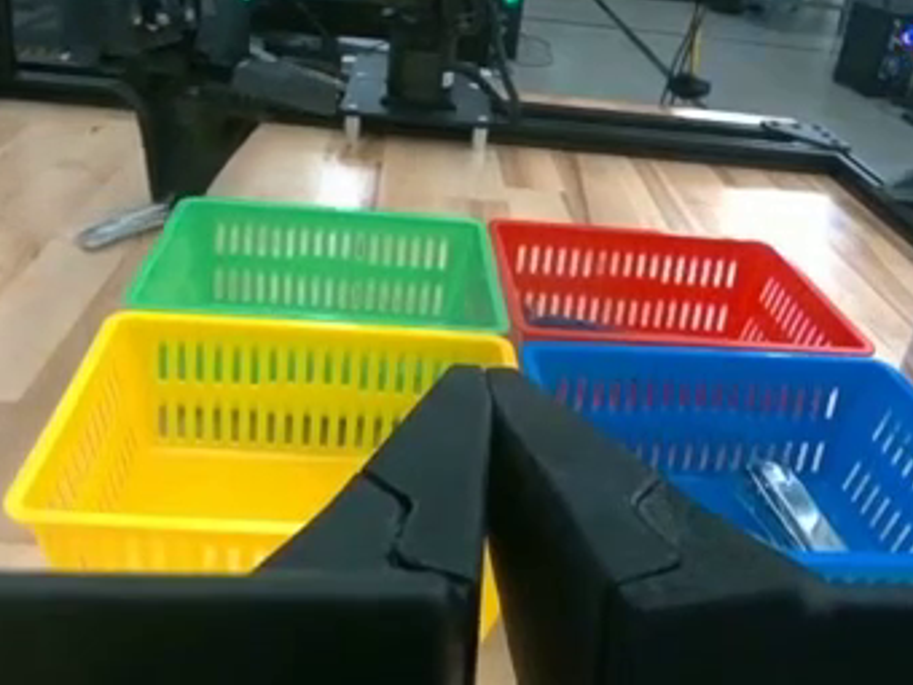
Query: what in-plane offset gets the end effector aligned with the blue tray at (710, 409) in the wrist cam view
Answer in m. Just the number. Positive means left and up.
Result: [-0.108, -0.126]
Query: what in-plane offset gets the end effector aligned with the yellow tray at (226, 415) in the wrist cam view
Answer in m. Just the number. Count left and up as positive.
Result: [0.084, -0.124]
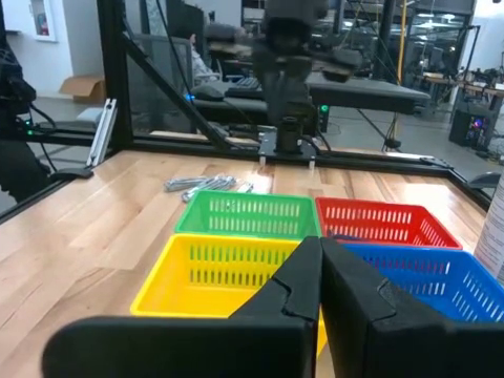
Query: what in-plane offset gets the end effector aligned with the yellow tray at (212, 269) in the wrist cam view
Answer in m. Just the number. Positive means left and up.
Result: [0.091, -0.138]
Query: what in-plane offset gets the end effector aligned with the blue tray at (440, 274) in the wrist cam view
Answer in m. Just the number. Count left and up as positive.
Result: [-0.146, -0.152]
